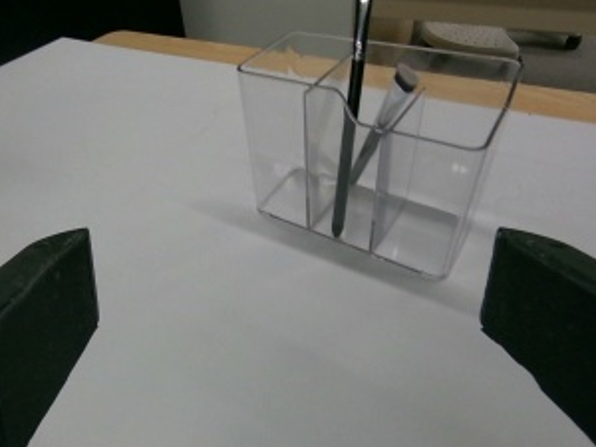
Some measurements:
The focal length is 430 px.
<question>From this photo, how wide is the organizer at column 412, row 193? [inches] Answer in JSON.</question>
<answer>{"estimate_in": 5.0}</answer>
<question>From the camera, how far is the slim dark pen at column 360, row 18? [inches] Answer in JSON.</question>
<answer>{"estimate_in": 9.1}</answer>
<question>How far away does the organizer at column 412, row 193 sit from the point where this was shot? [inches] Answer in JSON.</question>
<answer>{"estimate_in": 8.2}</answer>
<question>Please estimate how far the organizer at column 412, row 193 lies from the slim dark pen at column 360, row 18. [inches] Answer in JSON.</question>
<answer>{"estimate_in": 3.9}</answer>
